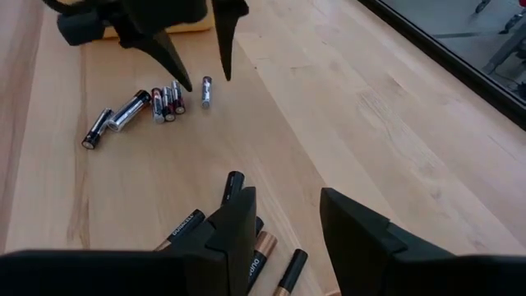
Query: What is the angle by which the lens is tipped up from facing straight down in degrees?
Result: Approximately 41 degrees
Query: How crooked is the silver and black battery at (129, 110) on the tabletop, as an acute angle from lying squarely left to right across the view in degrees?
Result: Approximately 68 degrees
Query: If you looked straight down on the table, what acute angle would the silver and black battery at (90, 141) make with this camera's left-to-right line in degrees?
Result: Approximately 88 degrees
